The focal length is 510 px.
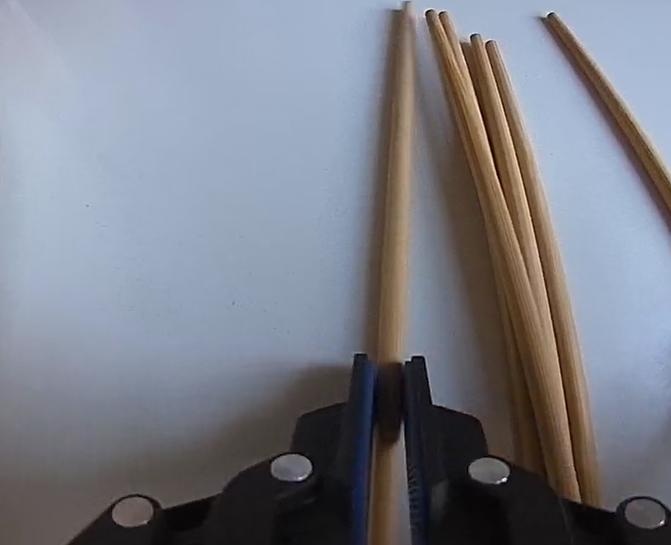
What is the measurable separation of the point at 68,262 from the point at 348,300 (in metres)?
0.090

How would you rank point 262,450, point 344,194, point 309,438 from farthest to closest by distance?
1. point 344,194
2. point 262,450
3. point 309,438

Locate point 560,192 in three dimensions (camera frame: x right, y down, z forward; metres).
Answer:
(0.069, -0.025, 0.145)

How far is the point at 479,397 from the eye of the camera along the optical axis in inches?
4.98

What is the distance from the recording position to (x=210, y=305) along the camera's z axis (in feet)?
0.457

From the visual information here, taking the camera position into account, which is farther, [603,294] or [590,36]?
[590,36]

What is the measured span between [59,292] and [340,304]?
88mm

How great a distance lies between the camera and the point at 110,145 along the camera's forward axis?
16.0 cm

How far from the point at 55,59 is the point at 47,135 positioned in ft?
0.136

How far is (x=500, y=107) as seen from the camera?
0.491 ft

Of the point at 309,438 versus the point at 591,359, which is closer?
the point at 309,438

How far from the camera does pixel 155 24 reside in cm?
17.8

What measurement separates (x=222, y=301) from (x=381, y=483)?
0.065 meters

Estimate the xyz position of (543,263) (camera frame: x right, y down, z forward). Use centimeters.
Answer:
(5.8, -0.2, 13.3)

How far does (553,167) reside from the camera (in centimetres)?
14.8

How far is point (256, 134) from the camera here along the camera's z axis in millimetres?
157

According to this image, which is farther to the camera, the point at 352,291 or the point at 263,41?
the point at 263,41

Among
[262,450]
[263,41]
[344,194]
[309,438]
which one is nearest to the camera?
[309,438]

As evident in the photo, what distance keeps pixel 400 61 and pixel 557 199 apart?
2.75 inches

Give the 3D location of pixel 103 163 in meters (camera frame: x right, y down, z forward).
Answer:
(-0.080, -0.036, 0.157)

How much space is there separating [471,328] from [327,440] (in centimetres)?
5.8

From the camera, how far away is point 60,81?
0.566 feet

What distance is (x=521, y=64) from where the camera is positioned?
0.162m
